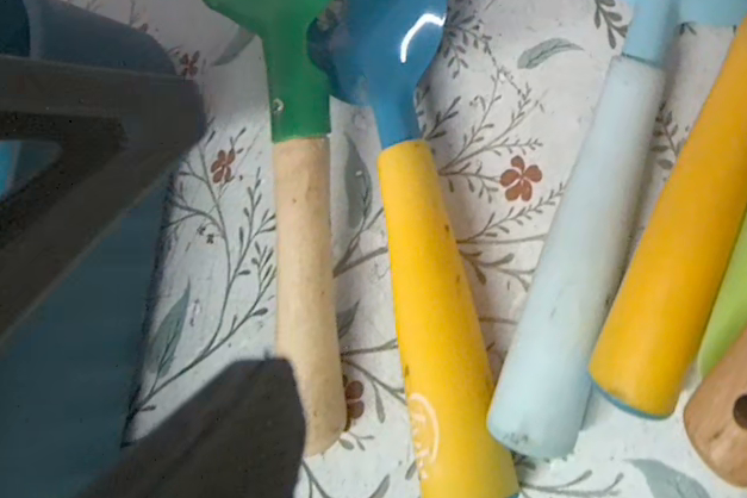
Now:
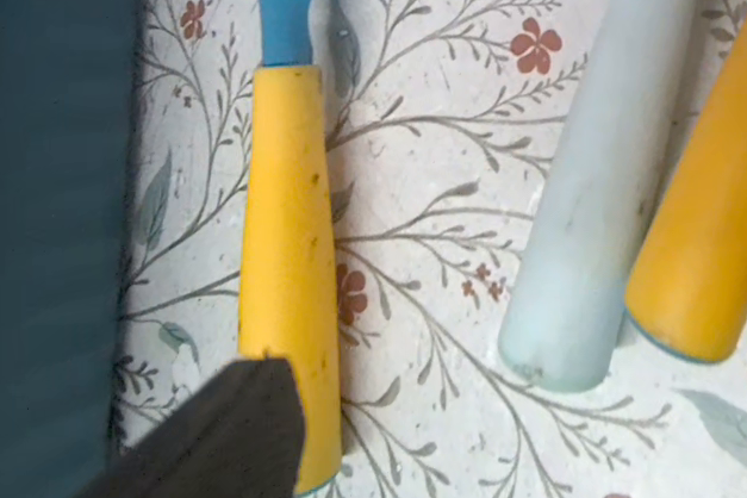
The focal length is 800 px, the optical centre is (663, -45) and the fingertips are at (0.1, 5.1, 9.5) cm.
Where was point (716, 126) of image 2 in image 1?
[661, 229]
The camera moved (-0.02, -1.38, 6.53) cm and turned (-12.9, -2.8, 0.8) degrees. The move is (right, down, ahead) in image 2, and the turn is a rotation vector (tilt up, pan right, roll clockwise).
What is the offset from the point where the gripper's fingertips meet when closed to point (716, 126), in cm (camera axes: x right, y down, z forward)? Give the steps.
Match in image 1: (661, 229)
Lens distortion: small, but non-square pixels can throw off triangulation
Estimated depth ≈ 16.4 cm
Right of the camera ≈ 1.1 cm
Down from the camera ≈ 3.3 cm
Offset = (right, down, depth) - fingertips = (1.1, 3.3, 16.4) - (0.1, 5.1, 9.5) = (1.0, -1.8, 6.9) cm
Between the fingers? no
